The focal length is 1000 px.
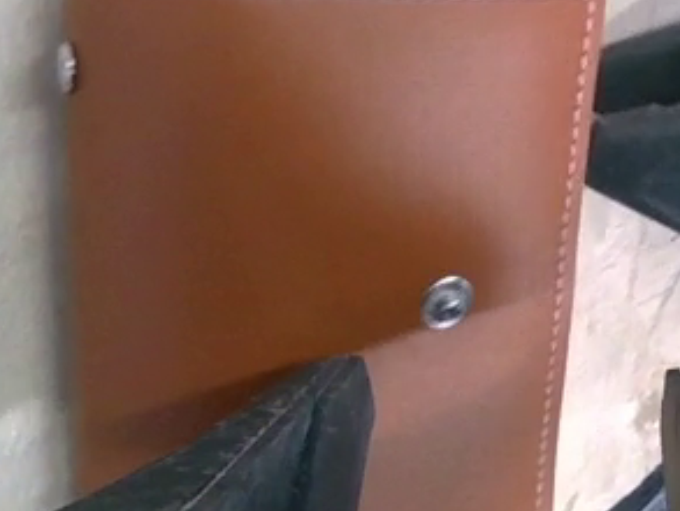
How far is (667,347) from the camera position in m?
0.271

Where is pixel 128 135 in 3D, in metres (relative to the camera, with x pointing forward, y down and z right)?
(0.140, -0.016, -0.027)

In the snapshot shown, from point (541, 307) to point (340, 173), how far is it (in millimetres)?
44

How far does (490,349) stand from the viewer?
0.166m

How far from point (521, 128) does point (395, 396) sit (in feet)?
0.155

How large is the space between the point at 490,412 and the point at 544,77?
58 mm

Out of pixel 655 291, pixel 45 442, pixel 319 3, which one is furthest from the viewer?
pixel 655 291

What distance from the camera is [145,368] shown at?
152 mm

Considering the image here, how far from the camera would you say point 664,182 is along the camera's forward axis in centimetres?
17.9

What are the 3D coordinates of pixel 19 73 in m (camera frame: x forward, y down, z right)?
(0.145, -0.025, -0.042)

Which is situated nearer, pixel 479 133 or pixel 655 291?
pixel 479 133

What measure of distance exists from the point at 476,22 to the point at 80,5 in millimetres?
53

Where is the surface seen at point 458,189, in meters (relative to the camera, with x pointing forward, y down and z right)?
(0.152, -0.010, 0.018)

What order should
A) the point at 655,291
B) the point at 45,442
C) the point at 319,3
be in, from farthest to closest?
the point at 655,291
the point at 45,442
the point at 319,3

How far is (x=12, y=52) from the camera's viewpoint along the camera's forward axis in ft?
0.472

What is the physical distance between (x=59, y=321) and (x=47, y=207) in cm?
1.8

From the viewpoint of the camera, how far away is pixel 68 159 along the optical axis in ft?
0.501

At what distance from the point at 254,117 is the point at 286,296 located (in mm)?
27

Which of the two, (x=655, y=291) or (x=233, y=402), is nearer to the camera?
(x=233, y=402)

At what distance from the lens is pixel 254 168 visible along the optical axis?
0.470ft

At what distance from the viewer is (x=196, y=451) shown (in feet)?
0.359

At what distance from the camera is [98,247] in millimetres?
147
